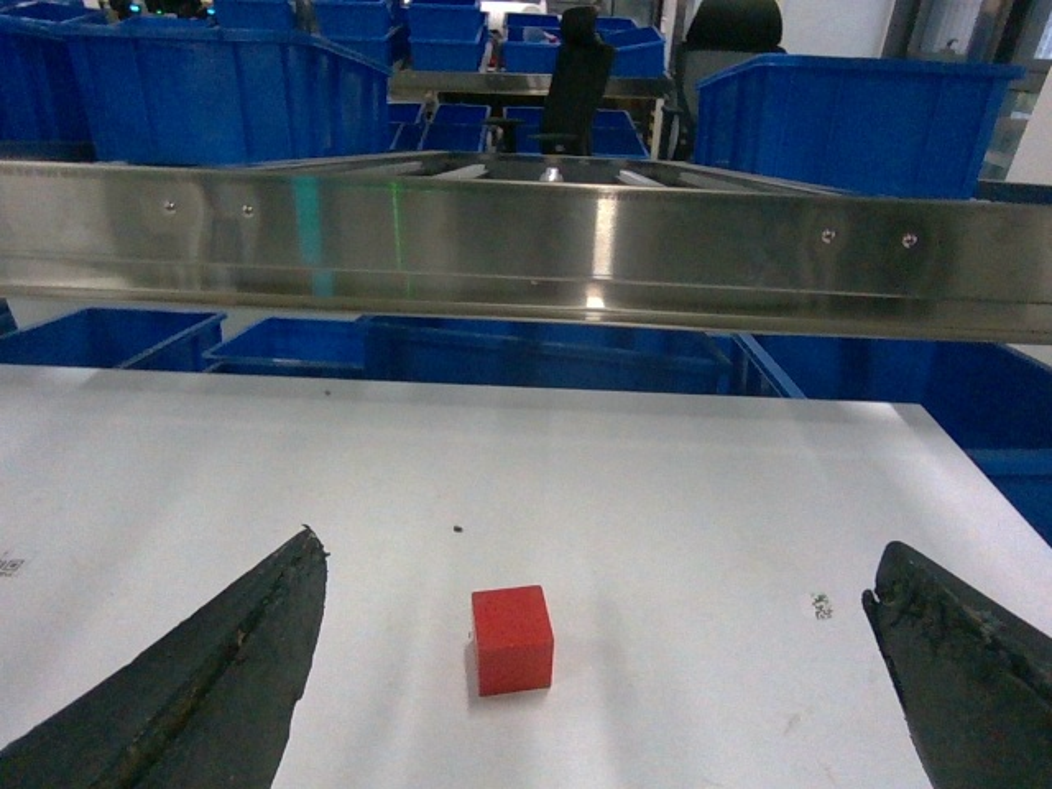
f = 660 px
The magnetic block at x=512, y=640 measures 3.6 cm across.
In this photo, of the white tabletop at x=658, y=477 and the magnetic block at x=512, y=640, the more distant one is the white tabletop.
